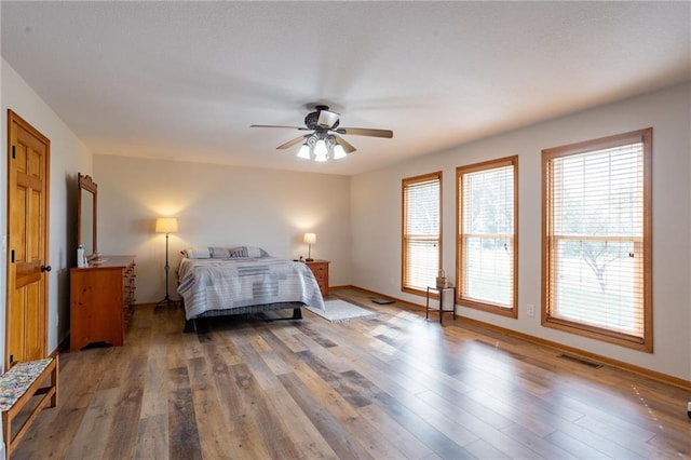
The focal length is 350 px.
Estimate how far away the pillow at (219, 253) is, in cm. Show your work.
Edges: (209, 252), (230, 253)
Physical span: about 34.0 cm
Span in pixels = sqrt((230 - 209)^2 + (253 - 252)^2) = 21 px
Depth = focal length * physical span / span in pixels = 350 * 34.0 / 21 = 566.7 cm
